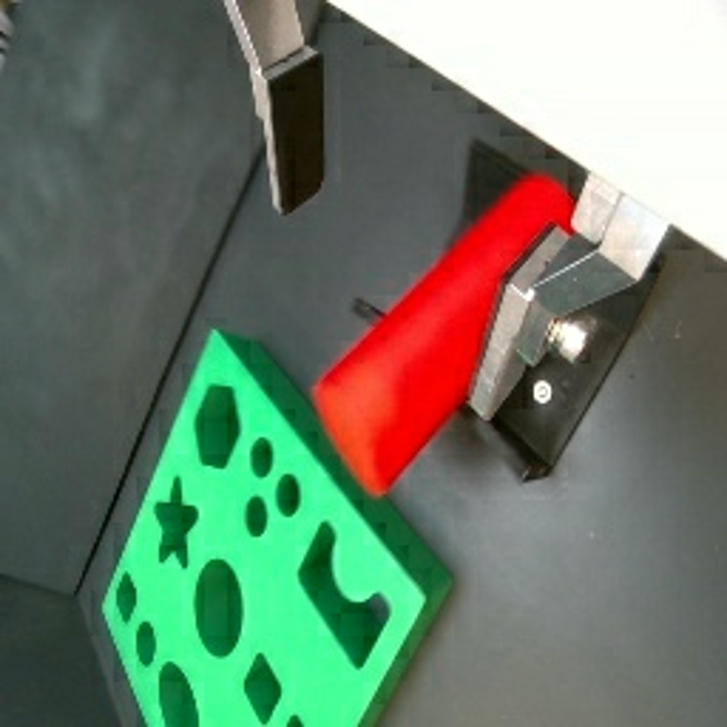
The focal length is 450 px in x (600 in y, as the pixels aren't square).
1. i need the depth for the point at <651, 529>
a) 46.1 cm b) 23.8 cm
b
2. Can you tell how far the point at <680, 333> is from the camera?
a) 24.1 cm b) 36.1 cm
a
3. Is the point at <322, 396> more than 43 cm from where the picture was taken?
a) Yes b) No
b
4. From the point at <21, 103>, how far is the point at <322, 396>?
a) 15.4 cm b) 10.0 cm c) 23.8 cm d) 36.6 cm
d
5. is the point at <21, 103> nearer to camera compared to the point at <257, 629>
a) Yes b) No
b
